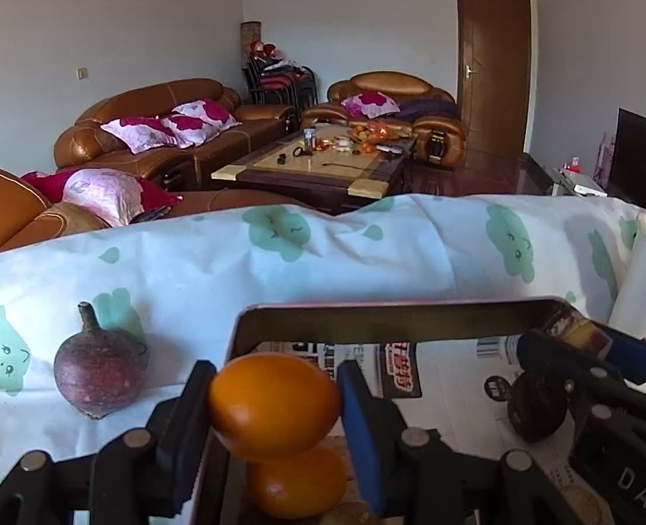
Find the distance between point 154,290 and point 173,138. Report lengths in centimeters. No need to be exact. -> 228 cm
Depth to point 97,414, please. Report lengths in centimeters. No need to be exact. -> 15 cm
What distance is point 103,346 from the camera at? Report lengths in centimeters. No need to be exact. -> 16 cm
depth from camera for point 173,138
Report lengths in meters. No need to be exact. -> 2.12 m
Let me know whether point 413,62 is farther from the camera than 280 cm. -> yes
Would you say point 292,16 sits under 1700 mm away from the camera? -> no
